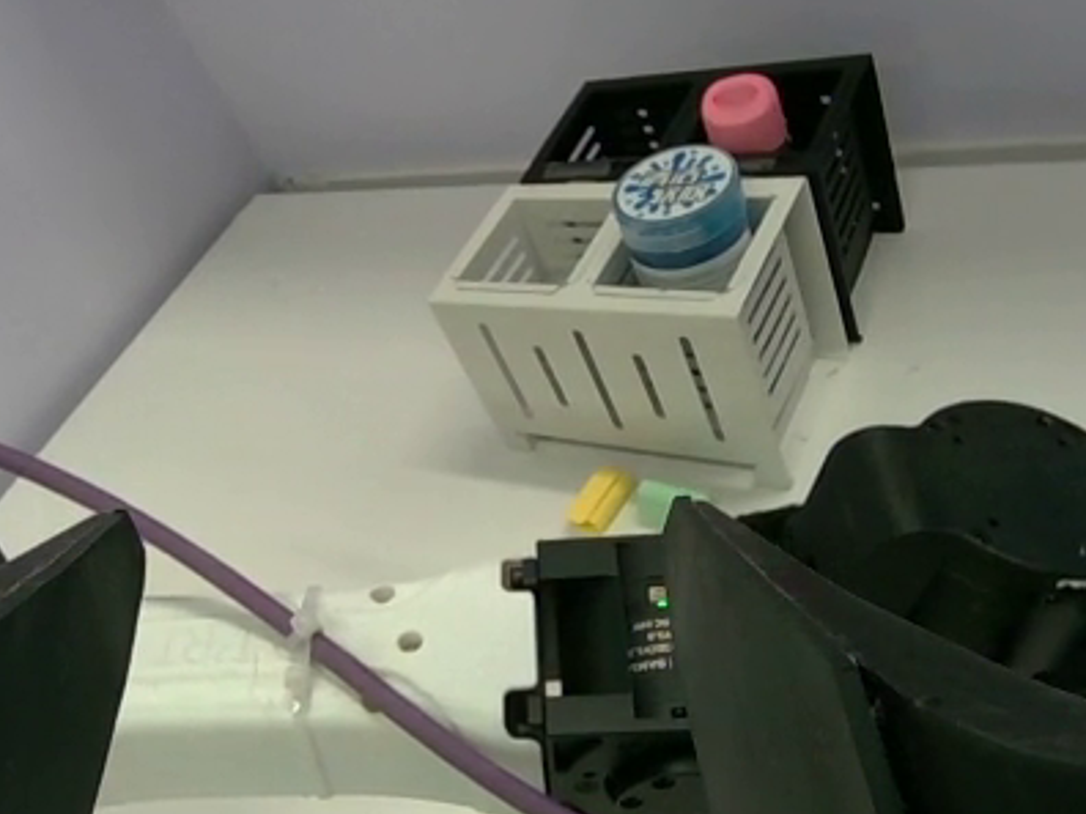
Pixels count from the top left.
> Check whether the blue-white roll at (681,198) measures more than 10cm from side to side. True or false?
false
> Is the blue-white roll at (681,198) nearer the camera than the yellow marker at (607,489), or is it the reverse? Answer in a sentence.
Between the yellow marker at (607,489) and the blue-white roll at (681,198), the nearer to the camera turns out to be the blue-white roll.
